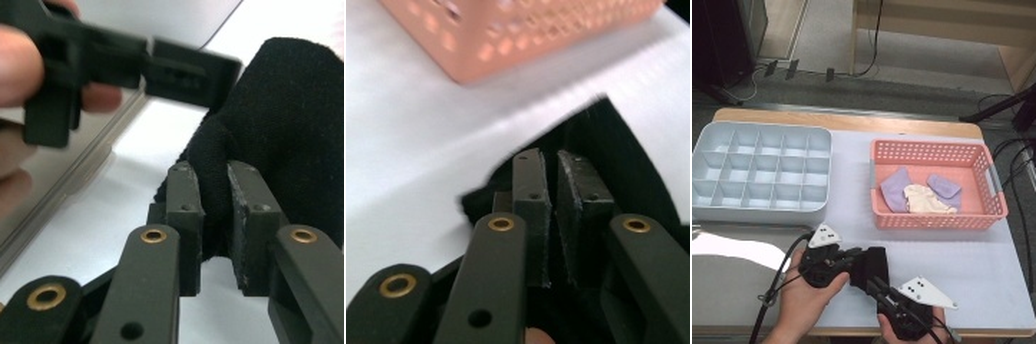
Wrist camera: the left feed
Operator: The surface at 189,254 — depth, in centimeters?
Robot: 7.6 centimeters.
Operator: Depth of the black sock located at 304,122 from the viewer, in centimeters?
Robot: 10.0 centimeters.
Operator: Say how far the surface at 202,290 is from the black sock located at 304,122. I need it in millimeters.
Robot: 81 millimeters.
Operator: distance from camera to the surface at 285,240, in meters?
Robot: 0.067 meters.
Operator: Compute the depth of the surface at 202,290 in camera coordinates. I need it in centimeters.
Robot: 13.4 centimeters.
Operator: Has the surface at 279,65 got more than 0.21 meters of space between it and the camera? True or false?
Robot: False.
